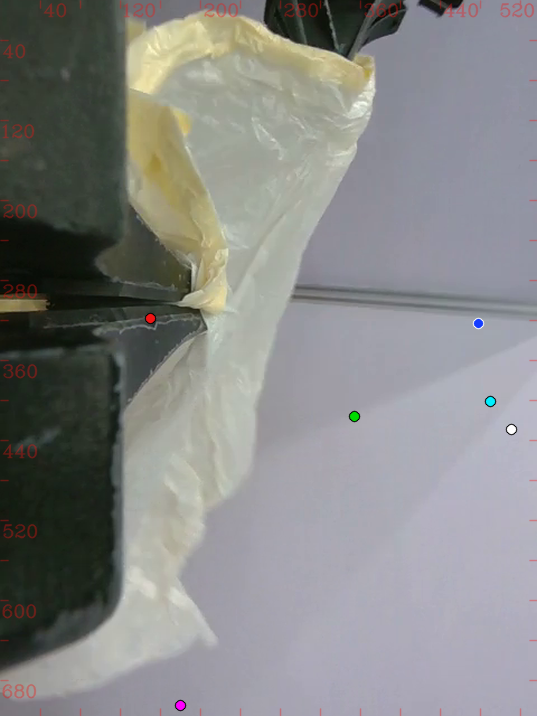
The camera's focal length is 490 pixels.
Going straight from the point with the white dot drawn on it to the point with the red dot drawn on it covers 77.6 centimetres.
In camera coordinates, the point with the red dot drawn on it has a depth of 8.9 centimetres.
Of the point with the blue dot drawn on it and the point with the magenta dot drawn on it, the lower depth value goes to the point with the magenta dot drawn on it.
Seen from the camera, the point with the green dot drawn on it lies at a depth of 81.7 centimetres.
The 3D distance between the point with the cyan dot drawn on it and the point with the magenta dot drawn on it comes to 59.7 centimetres.
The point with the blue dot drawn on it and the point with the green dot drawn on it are 32.3 centimetres apart.
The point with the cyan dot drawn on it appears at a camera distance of 79.2 centimetres.
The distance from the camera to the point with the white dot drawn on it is 74.8 centimetres.
